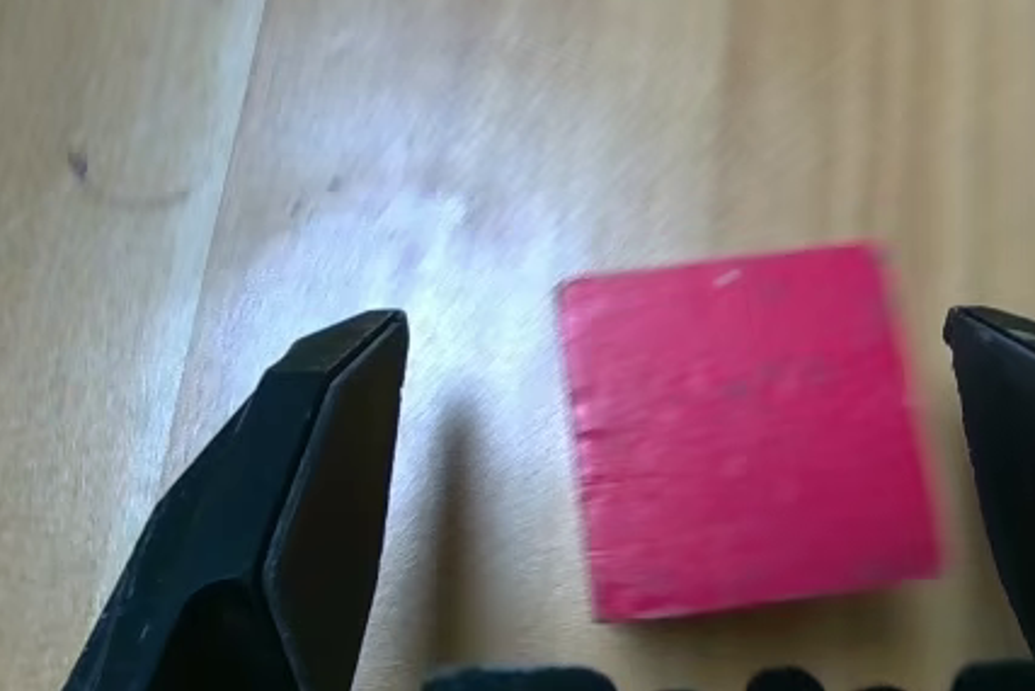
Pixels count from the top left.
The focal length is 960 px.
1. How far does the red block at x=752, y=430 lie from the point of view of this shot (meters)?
About 0.104 m.
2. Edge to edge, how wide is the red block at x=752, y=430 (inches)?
Around 1.5 in, I'd say.
